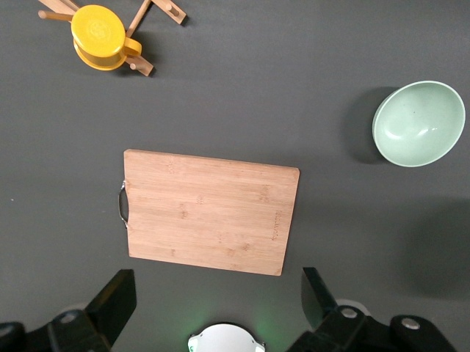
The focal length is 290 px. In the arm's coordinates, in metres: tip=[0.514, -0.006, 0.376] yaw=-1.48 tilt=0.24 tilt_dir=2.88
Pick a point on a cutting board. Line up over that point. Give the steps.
Cutting board: pixel (203, 212)
Going straight down, the gripper lands at: (249, 147)
Gap right in the image ≈ -0.092 m
Gap up in the image ≈ -0.128 m
Image right, in the arm's axes = (cos(yaw), sin(yaw)) = (cos(-1.48), sin(-1.48)) = (0.091, -0.996)
Image up, in the arm's axes = (-sin(yaw), cos(yaw)) = (0.996, 0.091)
Move = gap right · image right + gap up · image up = -0.092 · (0.091, -0.996) + (-0.128) · (0.996, 0.091) = (-0.136, 0.080) m
New position = tip + move = (0.514, -0.006) + (-0.136, 0.080) = (0.378, 0.074) m
Length of the move = √((-0.136)² + 0.080²) = 0.158 m
Lined up before moving (within 0.02 m)? 0.158 ≥ 0.02, so no
